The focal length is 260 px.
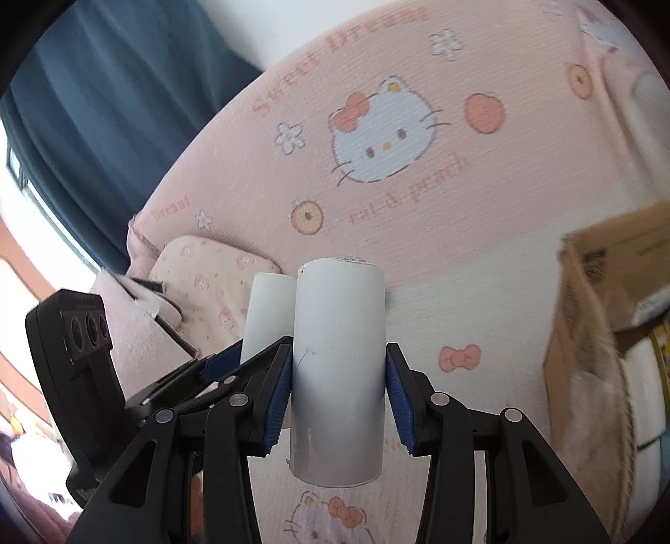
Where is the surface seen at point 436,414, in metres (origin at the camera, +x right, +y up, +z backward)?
(0.032, -0.043, -0.069)

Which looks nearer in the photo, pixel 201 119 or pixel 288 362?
pixel 288 362

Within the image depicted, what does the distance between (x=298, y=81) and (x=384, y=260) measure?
12.78 inches

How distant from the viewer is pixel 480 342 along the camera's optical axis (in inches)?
9.57

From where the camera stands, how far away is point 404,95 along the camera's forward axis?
289 mm

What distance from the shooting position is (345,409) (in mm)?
96

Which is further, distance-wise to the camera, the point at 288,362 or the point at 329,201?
the point at 329,201

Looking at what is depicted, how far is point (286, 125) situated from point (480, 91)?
0.986 ft

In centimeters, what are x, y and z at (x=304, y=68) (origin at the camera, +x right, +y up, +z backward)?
(-4.7, 32.7, -29.9)

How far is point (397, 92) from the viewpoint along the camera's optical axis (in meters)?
0.290

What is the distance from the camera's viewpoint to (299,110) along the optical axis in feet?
1.107

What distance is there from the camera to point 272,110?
0.345 metres

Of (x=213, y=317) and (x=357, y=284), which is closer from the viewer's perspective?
(x=357, y=284)

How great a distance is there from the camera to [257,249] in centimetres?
48.9

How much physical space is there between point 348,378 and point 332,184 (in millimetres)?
346

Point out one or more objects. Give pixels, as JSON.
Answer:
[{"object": "cardboard box", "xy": [586, 293]}]

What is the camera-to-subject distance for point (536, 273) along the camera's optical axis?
0.244 metres

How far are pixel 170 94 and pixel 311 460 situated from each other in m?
0.603
